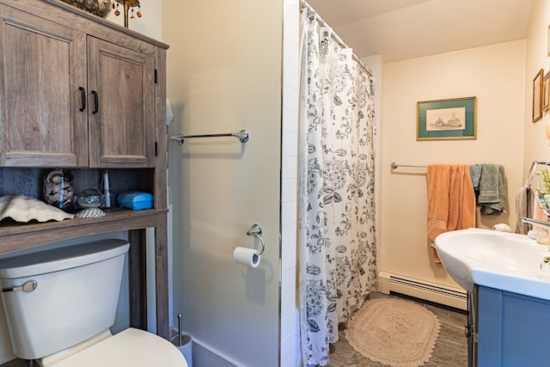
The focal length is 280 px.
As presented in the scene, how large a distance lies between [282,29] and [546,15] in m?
1.43

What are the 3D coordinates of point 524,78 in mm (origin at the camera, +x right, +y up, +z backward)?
(1938, 814, -2160)

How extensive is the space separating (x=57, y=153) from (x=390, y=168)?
8.63 ft

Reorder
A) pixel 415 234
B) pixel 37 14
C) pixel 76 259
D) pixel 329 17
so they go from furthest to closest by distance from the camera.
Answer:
pixel 415 234 > pixel 329 17 > pixel 76 259 > pixel 37 14

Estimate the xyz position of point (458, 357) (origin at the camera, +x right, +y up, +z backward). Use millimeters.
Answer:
(1182, -1124, -1793)

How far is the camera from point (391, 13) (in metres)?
2.16

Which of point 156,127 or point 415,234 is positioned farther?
point 415,234

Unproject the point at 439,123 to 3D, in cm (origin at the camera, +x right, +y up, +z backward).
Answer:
(148, 54, -251)

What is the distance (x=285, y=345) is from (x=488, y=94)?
2.50 meters

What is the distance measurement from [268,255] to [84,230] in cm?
82

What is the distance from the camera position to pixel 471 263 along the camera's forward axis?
39.3 inches

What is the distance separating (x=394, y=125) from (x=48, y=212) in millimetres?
2734

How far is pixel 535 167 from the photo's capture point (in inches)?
59.7

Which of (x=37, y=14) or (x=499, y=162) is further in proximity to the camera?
(x=499, y=162)

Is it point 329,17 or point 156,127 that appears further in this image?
point 329,17

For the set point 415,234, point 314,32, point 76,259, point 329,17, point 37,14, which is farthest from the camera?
point 415,234

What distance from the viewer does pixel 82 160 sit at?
1164mm

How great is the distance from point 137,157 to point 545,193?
1.81 metres

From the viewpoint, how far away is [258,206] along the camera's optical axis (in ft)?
4.73

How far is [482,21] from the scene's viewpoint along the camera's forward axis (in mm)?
2064

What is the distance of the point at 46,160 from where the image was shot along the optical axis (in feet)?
3.47

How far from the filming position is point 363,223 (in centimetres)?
231

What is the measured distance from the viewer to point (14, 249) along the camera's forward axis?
3.28 feet
